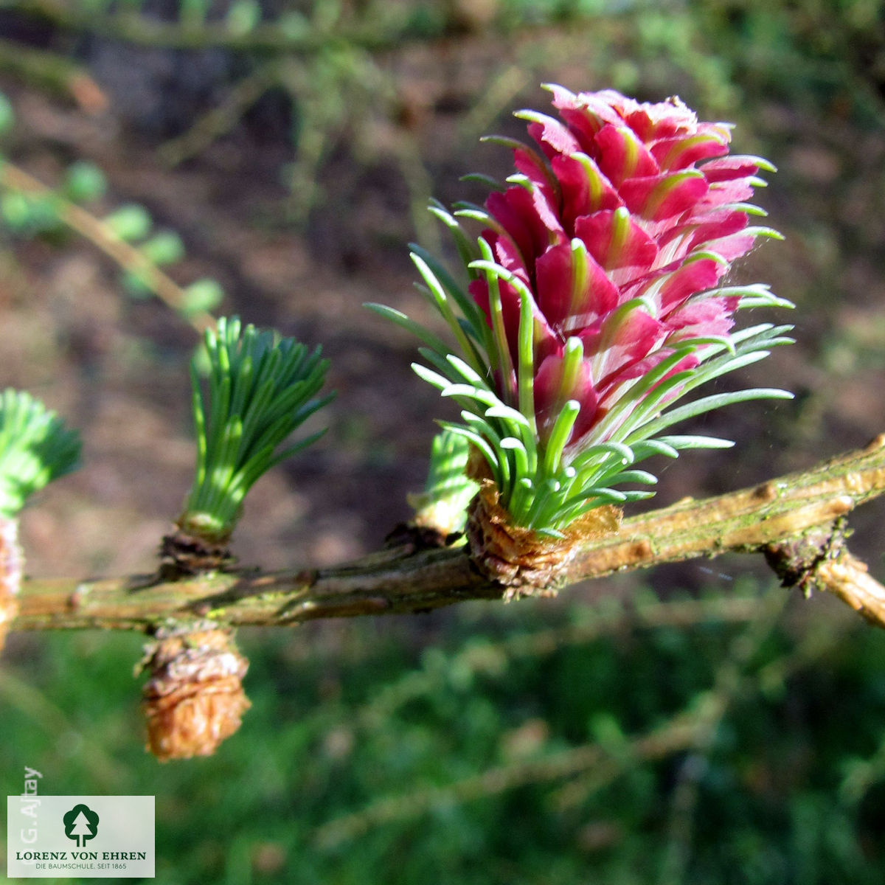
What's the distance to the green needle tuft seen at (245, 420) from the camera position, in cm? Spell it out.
Six centimetres.
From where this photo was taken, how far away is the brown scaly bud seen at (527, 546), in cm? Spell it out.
Five centimetres.
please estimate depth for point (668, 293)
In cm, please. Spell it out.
Five centimetres.
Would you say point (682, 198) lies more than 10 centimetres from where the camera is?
No.
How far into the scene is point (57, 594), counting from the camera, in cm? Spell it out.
Six centimetres.
